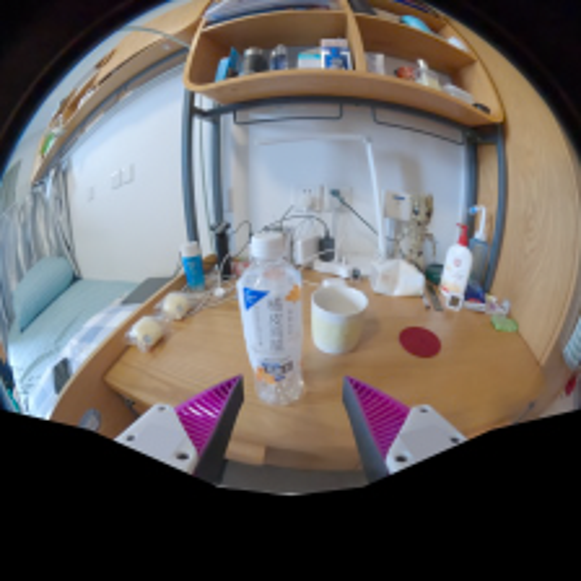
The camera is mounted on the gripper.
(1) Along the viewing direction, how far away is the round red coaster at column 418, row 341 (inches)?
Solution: About 14.0 inches.
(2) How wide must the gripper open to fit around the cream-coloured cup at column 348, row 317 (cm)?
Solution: roughly 7.1 centimeters
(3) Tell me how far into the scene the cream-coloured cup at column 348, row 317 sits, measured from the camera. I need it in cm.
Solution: Roughly 30.5 centimeters from the viewpoint.
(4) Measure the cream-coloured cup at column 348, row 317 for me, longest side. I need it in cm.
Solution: That's around 11.2 centimeters.
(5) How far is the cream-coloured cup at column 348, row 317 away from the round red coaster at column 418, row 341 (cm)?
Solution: Estimated: 16.7 centimeters.
